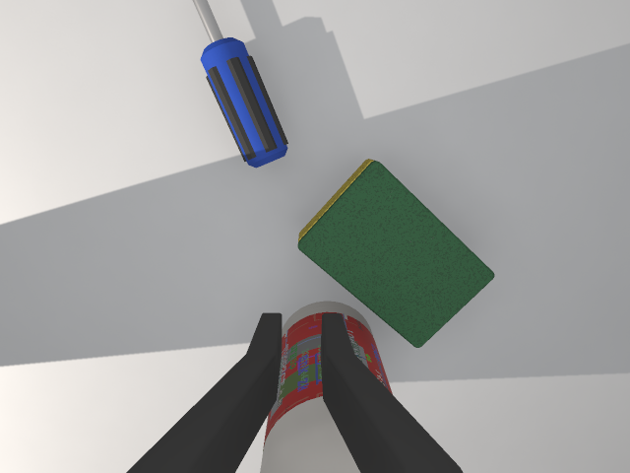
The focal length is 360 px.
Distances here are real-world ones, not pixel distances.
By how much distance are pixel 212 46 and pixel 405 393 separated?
0.233 meters

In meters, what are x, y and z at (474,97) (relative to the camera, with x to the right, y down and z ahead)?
(0.087, -0.076, 0.195)

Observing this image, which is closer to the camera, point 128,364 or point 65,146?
point 65,146

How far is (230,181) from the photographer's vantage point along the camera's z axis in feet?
0.669

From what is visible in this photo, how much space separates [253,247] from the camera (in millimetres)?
214

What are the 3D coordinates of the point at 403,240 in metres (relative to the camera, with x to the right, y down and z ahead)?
(0.046, 0.002, 0.188)

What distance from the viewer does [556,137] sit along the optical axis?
201 mm

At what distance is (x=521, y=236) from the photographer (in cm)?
21.5

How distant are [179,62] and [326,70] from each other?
0.075 m

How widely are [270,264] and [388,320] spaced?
76 mm

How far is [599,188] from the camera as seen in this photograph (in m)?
0.209

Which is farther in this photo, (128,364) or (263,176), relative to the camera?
(128,364)

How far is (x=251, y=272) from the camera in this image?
21.8 cm

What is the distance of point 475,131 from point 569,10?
2.93 inches

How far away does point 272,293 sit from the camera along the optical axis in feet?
0.727

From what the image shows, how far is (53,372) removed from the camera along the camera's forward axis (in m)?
0.233
